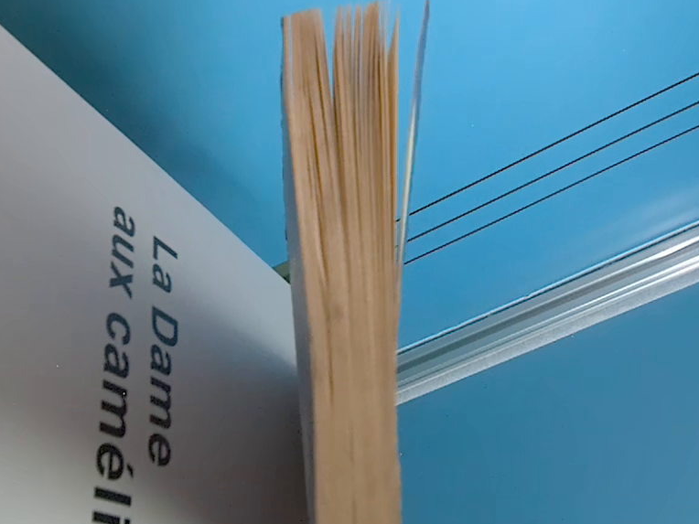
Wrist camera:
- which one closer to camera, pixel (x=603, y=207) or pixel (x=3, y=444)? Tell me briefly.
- Pixel (x=3, y=444) is closer.
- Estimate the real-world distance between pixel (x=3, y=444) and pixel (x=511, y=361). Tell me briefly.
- Around 65.6 centimeters, point to point.
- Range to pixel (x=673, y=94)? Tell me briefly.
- Estimated at 46.3 centimeters.
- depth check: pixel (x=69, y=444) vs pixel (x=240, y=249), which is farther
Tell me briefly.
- The farther one is pixel (x=240, y=249).
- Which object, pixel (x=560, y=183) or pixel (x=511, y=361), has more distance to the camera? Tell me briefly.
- The farther one is pixel (x=511, y=361).
